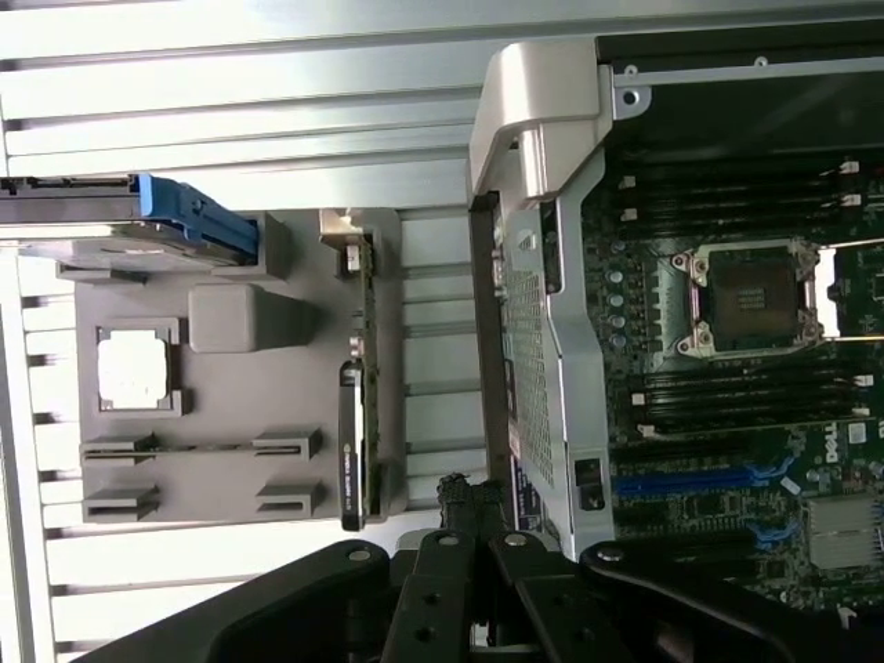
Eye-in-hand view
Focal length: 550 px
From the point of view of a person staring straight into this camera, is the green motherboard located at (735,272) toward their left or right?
left

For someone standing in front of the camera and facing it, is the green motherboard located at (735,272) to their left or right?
left

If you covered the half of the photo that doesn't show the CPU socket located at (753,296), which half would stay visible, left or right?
right

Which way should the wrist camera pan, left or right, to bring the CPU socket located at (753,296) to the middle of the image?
right

